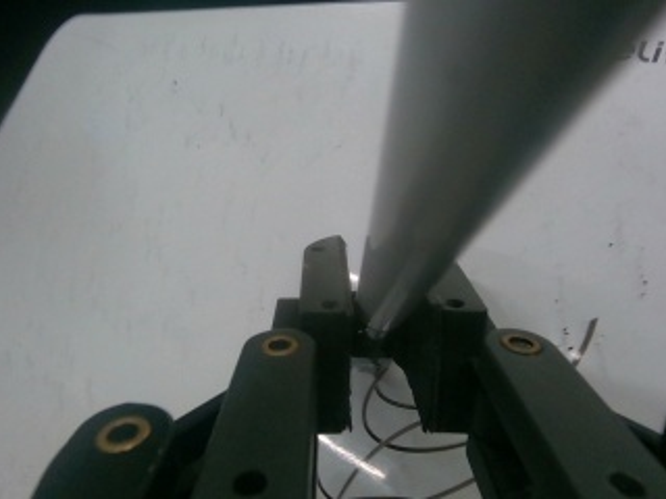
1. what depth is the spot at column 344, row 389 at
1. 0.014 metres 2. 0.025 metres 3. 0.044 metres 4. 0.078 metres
4
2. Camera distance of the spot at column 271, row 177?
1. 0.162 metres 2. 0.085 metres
1
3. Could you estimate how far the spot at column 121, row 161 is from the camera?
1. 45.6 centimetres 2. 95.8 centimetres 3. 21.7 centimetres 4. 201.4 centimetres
3
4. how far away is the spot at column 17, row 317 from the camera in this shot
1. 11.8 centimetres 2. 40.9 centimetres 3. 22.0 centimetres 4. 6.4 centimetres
3
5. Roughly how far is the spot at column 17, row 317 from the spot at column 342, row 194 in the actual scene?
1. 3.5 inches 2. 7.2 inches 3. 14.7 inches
2
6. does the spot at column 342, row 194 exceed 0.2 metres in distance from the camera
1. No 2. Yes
1
